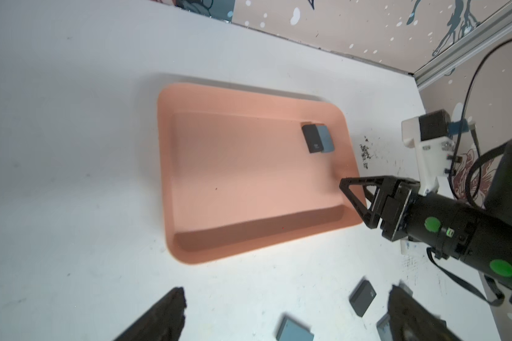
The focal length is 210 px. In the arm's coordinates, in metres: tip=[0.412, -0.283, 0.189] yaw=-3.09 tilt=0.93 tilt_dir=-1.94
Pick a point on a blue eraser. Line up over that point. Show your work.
Blue eraser: pixel (293, 336)
Where the gripper would land: (214, 275)
Gap right in the image ~ 0.099 m
Gap up in the image ~ -0.067 m
Image right, in the arm's axes = (cos(yaw), sin(yaw)) = (cos(-3.09), sin(-3.09)) = (-0.999, -0.052)
Image up, in the arm's axes = (-sin(yaw), cos(yaw)) = (0.052, -0.999)
Move = gap right * image right + gap up * image up = 0.099 * (-0.999, -0.052) + (-0.067) * (0.052, -0.999) = (-0.102, 0.062) m
New position = tip + move = (0.412, -0.283) + (-0.102, 0.062) = (0.310, -0.221) m
Distance to move = sqrt((-0.102)**2 + 0.062**2) = 0.119 m
Already lined up (within 0.02 m)? 0.119 >= 0.02, so no
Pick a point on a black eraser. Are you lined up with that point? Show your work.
Black eraser: pixel (364, 294)
Where the gripper would land: (214, 275)
Gap right in the image ~ 0.224 m
Gap up in the image ~ -0.032 m
Image right, in the arm's axes = (cos(yaw), sin(yaw)) = (cos(-3.09), sin(-3.09)) = (-0.999, -0.052)
Image up, in the arm's axes = (-sin(yaw), cos(yaw)) = (0.052, -0.999)
Move = gap right * image right + gap up * image up = 0.224 * (-0.999, -0.052) + (-0.032) * (0.052, -0.999) = (-0.225, 0.020) m
New position = tip + move = (0.412, -0.283) + (-0.225, 0.020) = (0.187, -0.263) m
Distance to move = sqrt((-0.225)**2 + 0.020**2) = 0.226 m
Lined up (within 0.02 m)? 0.226 >= 0.02, so no
